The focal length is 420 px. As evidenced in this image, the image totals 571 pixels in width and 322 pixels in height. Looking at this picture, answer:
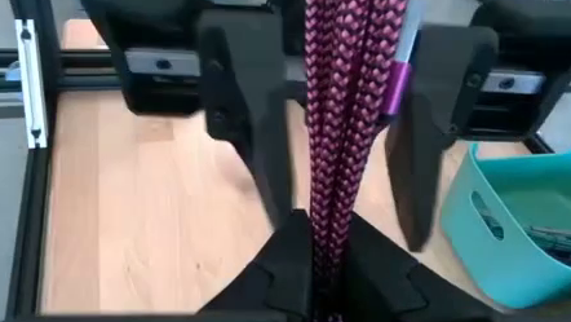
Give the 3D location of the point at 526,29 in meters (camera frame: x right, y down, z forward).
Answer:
(0.087, -0.047, 0.150)

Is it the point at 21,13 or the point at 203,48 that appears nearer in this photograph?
the point at 203,48

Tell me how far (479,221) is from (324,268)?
1.455 ft

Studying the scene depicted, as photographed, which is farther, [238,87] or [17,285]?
[17,285]

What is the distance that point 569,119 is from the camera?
2.397m

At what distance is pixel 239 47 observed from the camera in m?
0.148

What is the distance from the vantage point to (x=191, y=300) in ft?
1.337

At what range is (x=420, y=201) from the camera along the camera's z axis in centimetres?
13.9

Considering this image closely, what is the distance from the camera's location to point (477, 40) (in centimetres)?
14.7

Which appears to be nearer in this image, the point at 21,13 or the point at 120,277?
the point at 120,277

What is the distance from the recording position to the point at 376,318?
7.0 centimetres

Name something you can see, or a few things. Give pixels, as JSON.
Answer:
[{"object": "magenta braided USB-C cable", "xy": [345, 80]}]

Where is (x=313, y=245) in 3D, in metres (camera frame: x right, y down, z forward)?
(0.006, 0.017, 0.087)

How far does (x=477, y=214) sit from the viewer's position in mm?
478

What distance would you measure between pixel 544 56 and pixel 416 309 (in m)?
0.150

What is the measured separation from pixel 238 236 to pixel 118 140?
20.1cm

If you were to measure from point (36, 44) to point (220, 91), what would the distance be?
44.6cm

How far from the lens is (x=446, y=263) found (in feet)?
1.643
